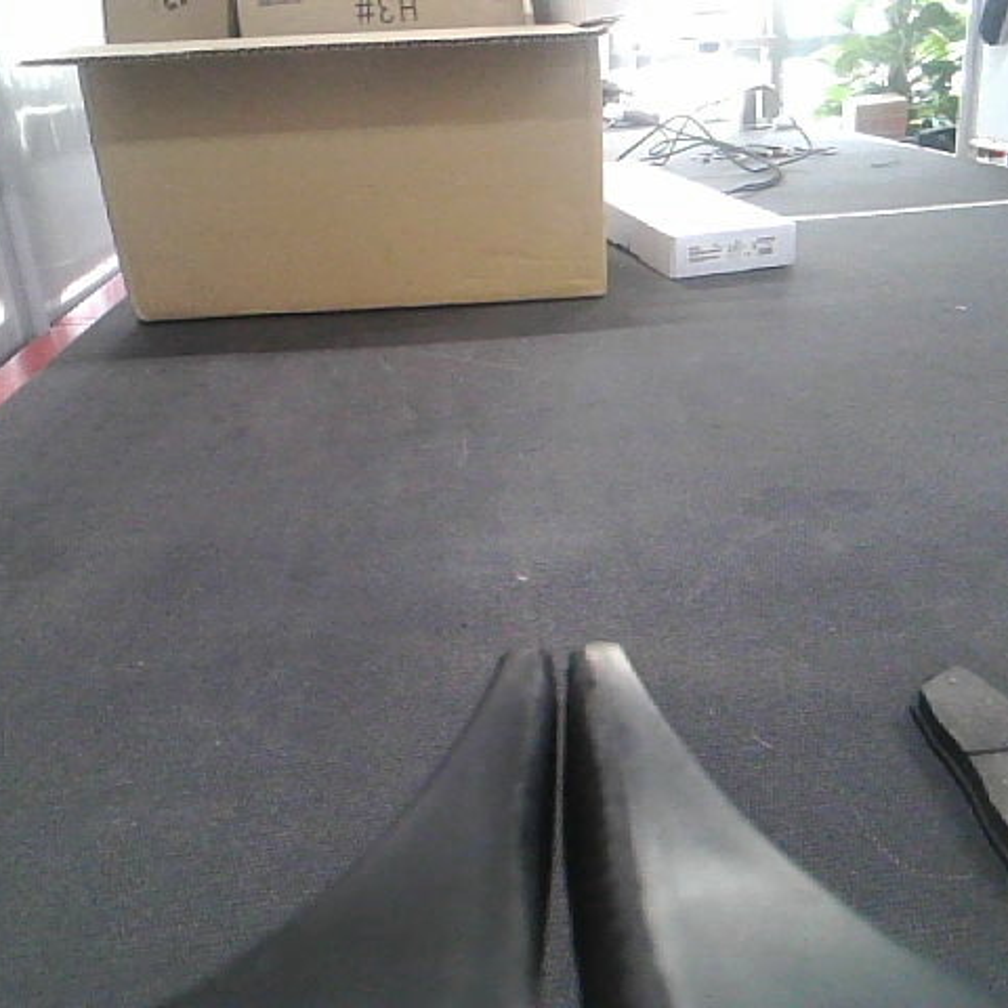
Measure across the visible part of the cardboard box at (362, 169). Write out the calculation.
True size ≈ 45.1 cm
Edges: (104, 184), (601, 157)
Apparent size = sqrt((601 - 104)^2 + (184 - 157)^2) = 498 px
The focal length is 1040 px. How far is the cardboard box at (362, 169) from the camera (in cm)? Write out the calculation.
Distance from the camera = focal length * true size / apparent size = 1040 * 45.1 / 498 = 94.2 cm
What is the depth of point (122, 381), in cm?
85.4
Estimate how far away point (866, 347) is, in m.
0.834
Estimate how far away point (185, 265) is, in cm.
98.4
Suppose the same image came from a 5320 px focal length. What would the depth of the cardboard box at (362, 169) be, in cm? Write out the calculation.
Distance from the camera = focal length * true size / apparent size = 5320 * 45.1 / 498 = 481.8 cm
